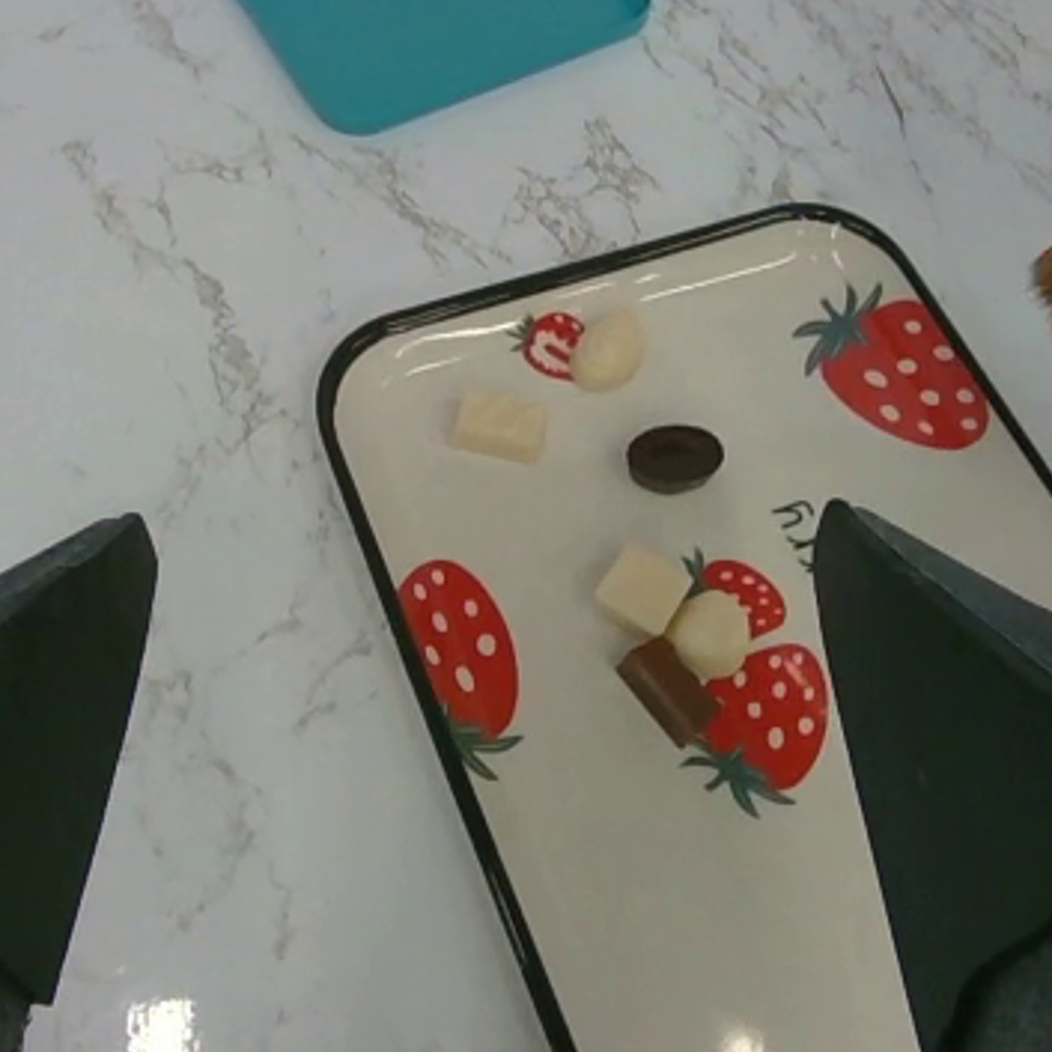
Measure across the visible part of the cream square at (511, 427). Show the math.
Actual span ≈ 3.4 cm
Endpoints: (456, 416), (543, 434)
Apparent span = √((543 - 456)² + (434 - 416)²) = 89 px
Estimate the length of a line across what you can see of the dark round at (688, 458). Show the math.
Actual span ≈ 3.6 cm
Endpoints: (627, 458), (722, 458)
Apparent span = 722 - 627 = 95 px
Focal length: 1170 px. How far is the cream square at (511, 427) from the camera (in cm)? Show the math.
Depth = focal length · actual span / apparent span = 1170 · 3.4 / 89 = 44.7 cm
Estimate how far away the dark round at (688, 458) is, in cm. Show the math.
Depth = focal length · actual span / apparent span = 1170 · 3.6 / 95 = 44.3 cm
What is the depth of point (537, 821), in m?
0.390
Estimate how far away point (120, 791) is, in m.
0.385
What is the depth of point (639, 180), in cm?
53.7
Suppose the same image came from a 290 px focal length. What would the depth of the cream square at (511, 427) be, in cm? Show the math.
Depth = focal length · actual span / apparent span = 290 · 3.4 / 89 = 11.1 cm
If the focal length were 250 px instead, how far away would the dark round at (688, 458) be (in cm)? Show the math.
Depth = focal length · actual span / apparent span = 250 · 3.6 / 95 = 9.5 cm
